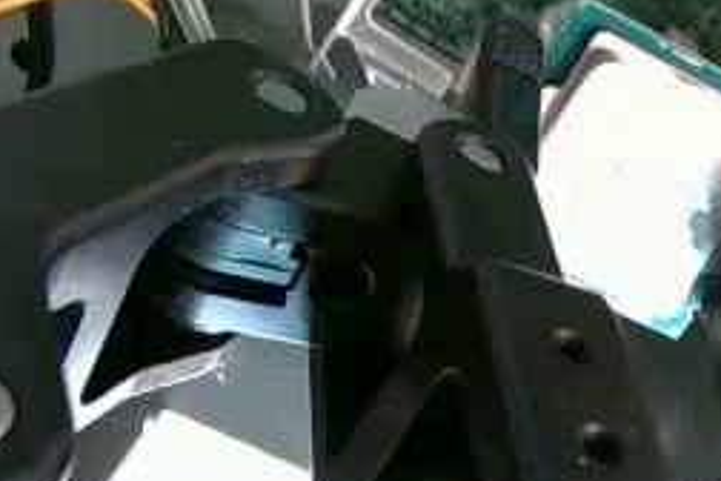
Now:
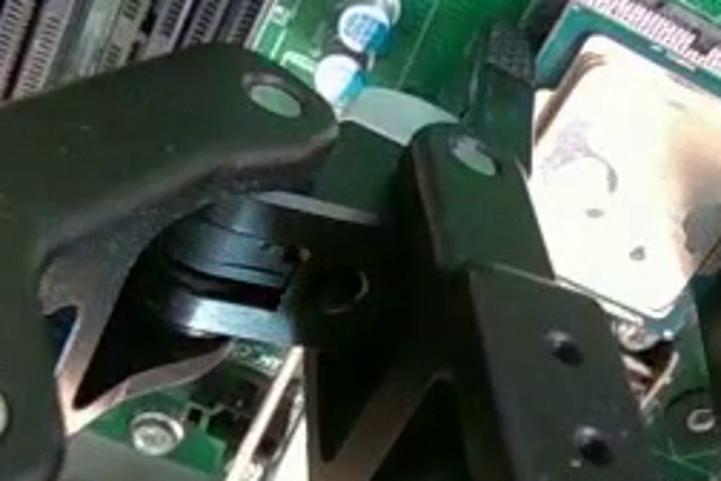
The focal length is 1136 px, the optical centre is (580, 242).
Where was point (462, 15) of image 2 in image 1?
out of view
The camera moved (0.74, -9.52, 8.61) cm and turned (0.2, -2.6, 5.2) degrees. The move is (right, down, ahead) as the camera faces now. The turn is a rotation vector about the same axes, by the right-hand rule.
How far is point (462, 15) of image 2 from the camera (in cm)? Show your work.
Match in image 1: out of view, so can't triangulate
Estimated depth ≈ 14.7 cm
